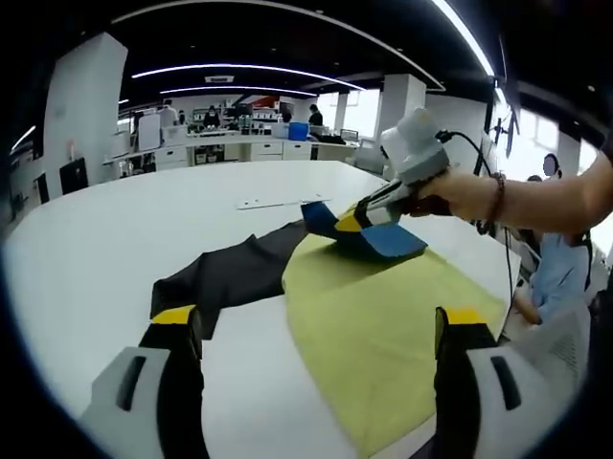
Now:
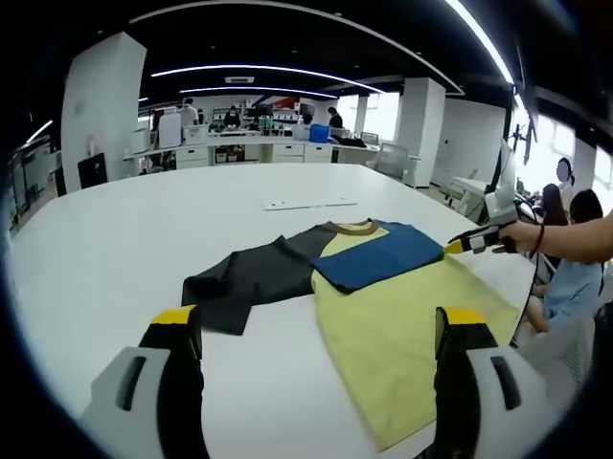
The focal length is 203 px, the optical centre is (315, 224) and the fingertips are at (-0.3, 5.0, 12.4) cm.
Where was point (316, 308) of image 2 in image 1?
[287, 309]
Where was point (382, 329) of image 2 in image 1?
[359, 330]
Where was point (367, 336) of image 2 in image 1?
[342, 337]
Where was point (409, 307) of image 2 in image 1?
[388, 305]
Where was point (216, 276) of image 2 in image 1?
[186, 279]
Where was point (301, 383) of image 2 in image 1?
[273, 390]
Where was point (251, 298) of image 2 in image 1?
[221, 301]
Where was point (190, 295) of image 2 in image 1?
[159, 298]
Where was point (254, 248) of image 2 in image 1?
[224, 248]
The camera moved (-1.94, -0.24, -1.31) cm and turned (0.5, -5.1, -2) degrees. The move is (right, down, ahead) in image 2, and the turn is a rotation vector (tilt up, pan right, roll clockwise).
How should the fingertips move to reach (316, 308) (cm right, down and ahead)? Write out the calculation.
Same point in image 1: (287, 309)
Lens distortion: too large to triangulate
Estimated depth ≈ 26.0 cm
Right of the camera ≈ 0.1 cm
Down from the camera ≈ 11.5 cm
Offset = (right, down, depth) − fingertips = (0.1, 11.5, 26.0) − (-0.3, 5.0, 12.4) = (0.4, 6.5, 13.6) cm
Is that point where the fingertips would close? no
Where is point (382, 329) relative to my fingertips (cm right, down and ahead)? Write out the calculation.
Same point in image 1: (359, 330)
Lens distortion: too large to triangulate
Estimated depth ≈ 23.3 cm
Right of the camera ≈ 8.9 cm
Down from the camera ≈ 14.0 cm
Offset = (right, down, depth) − fingertips = (8.9, 14.0, 23.3) − (-0.3, 5.0, 12.4) = (9.2, 9.0, 10.9) cm
Is that point where the fingertips would close? no
